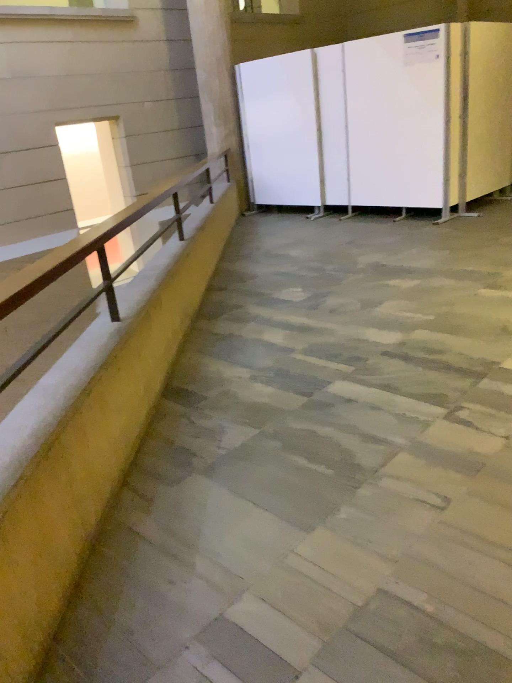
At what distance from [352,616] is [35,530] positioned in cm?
93

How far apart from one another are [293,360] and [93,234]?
1374 millimetres

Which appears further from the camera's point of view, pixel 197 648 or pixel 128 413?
pixel 128 413

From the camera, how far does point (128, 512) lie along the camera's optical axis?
214cm

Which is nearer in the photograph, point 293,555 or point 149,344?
point 293,555

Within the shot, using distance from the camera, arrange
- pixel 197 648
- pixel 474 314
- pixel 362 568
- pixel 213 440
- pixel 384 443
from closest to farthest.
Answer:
pixel 197 648 < pixel 362 568 < pixel 384 443 < pixel 213 440 < pixel 474 314

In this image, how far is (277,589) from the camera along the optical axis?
173cm

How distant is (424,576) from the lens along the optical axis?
1.71m

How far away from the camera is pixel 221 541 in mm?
1942

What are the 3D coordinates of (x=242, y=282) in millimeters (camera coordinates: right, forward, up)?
(-102, 4785, 431)

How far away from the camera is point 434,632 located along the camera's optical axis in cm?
154

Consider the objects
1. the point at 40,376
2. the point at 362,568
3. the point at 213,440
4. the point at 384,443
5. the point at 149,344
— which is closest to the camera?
the point at 362,568

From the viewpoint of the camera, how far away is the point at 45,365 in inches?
85.7

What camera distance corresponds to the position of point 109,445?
226cm

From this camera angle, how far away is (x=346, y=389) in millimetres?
2867

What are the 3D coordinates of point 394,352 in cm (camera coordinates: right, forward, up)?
(79, 321, -10)

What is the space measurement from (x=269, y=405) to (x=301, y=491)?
2.31ft

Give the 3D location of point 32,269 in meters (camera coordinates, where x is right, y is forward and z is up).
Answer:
(-0.76, 1.93, 0.22)

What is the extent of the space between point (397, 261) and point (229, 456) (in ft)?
10.1

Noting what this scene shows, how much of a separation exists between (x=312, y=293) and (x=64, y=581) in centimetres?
300

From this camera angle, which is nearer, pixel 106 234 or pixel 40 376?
pixel 40 376

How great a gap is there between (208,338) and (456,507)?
212 centimetres

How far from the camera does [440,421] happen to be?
2.49m
